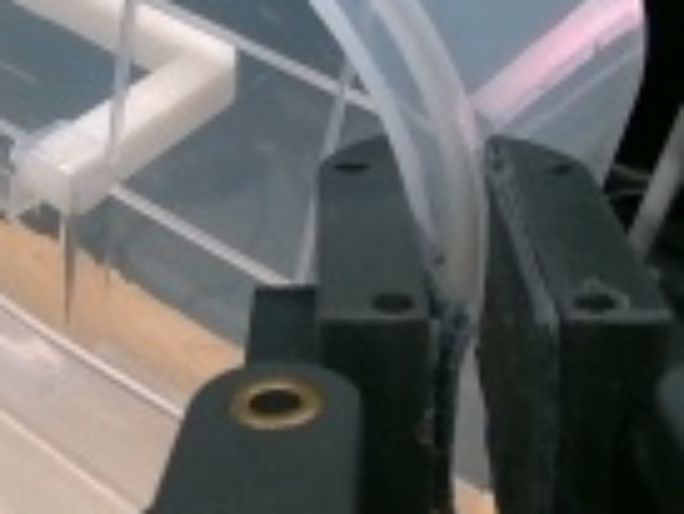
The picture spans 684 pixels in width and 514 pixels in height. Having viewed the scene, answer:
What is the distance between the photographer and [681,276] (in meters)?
1.858

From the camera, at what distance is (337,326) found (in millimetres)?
81

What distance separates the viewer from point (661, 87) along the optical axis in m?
1.889

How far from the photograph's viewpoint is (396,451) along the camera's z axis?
0.274 feet

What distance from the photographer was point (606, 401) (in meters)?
0.080

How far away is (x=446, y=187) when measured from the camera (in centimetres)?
10.8

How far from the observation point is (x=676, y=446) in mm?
71

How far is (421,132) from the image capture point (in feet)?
0.356
